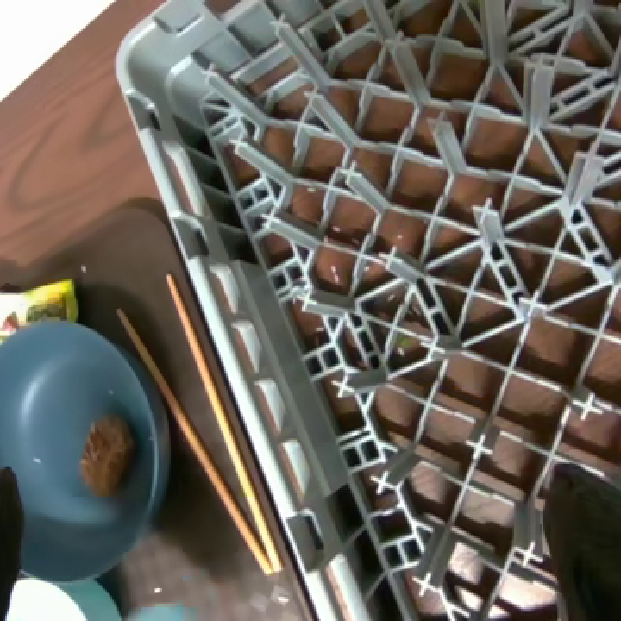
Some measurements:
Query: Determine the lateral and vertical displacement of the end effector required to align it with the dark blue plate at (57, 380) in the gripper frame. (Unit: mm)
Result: 204 millimeters to the left, 189 millimeters down
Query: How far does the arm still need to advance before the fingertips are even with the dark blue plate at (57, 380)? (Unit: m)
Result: 0.345 meters
